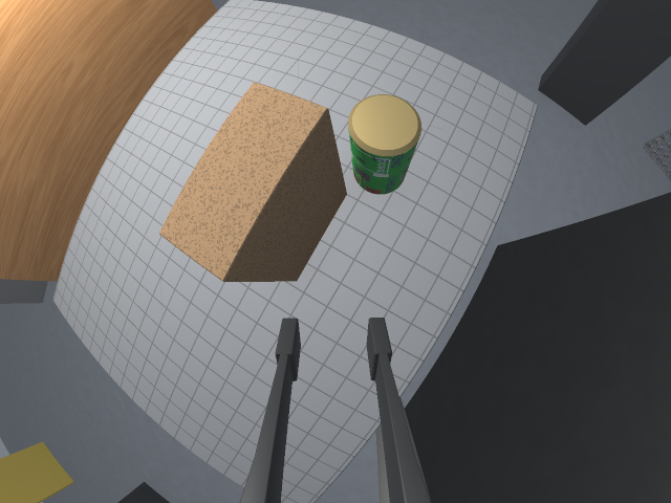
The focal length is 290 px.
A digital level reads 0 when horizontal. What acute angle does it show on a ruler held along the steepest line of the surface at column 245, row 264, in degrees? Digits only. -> 90
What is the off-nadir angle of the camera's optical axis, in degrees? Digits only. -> 8
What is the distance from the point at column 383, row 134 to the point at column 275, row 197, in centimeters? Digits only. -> 12.0
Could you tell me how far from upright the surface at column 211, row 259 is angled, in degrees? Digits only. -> 90
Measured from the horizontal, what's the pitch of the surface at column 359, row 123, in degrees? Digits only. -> 0
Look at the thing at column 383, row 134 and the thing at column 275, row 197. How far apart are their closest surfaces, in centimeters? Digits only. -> 1.8
